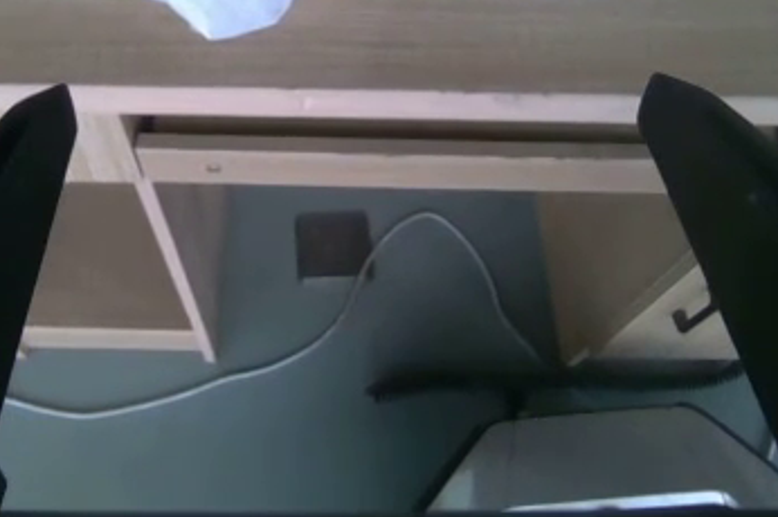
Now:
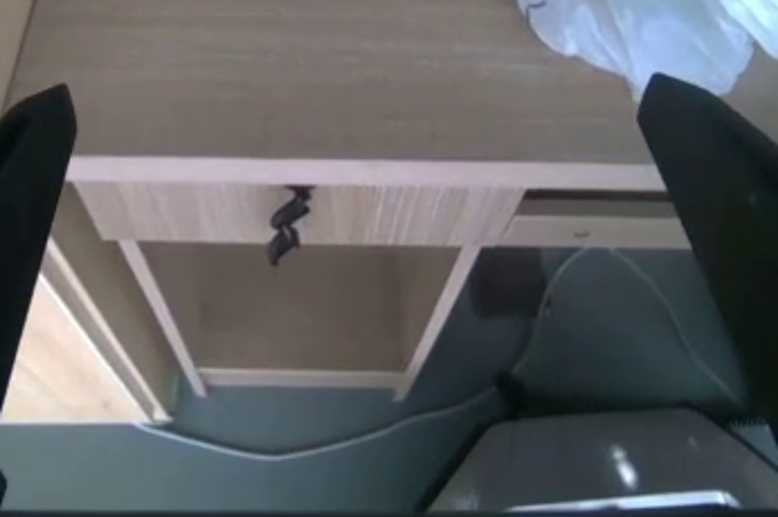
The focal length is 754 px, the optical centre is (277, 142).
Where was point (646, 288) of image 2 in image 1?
[468, 256]
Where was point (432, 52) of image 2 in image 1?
out of view
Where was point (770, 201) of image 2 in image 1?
on the gripper
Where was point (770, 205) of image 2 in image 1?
on the gripper
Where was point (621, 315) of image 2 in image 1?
[440, 281]
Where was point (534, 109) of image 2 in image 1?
[93, 37]
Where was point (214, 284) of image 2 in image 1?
hidden
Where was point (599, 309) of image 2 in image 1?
[419, 275]
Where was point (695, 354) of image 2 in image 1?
[508, 318]
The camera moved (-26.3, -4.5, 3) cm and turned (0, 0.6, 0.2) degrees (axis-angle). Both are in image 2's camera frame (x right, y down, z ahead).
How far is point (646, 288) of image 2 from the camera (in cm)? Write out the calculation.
Same point in image 1: (468, 256)
Lens distortion: small
Corrected for the turn = (468, 256) rotated by (0, -0.6, -0.2) degrees = (460, 255)
Shift in x = 460 − 646 = -186 px
Pixels from centre = 460 − 277 = 183 px
Depth = (focal length × move right − pixels from centre × move ahead) / shift = (754 × (-26.3) − 183 × 3) / (-186) = (-19830.2 − 549) / (-186) = -20379.2 / (-186) = 109.6 cm
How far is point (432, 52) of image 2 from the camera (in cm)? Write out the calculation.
Same point in image 1: out of view, so can't triangulate
Depth ≈ 45.0 cm
